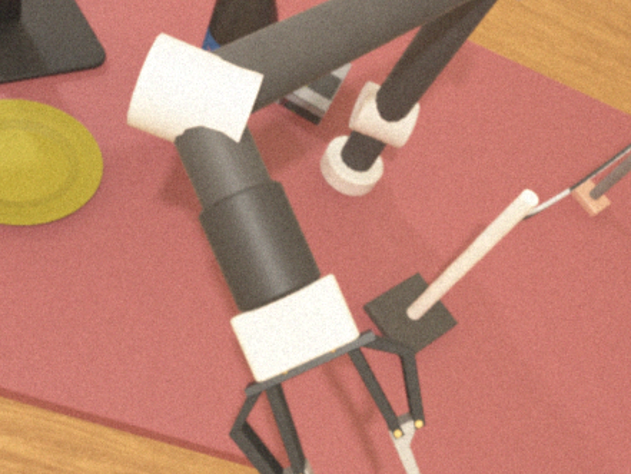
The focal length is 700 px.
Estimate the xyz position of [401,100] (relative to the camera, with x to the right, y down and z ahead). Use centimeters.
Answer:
(10.3, -16.3, 83.3)

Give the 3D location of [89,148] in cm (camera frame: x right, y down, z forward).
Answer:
(-26.9, -10.7, 86.3)

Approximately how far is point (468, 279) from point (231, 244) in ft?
1.95

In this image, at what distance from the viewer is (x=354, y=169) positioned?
960mm

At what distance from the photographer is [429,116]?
3.716 ft

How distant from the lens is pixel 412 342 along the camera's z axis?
871 millimetres

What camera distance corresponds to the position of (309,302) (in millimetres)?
461

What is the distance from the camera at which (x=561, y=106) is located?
1.28 meters

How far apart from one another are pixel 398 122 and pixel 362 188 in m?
0.13

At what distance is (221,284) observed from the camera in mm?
841

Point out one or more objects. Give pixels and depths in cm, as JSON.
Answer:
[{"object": "plate", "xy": [16, 162], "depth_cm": 83.1}]

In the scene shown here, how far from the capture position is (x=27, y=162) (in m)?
0.84

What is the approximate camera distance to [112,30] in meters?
0.99
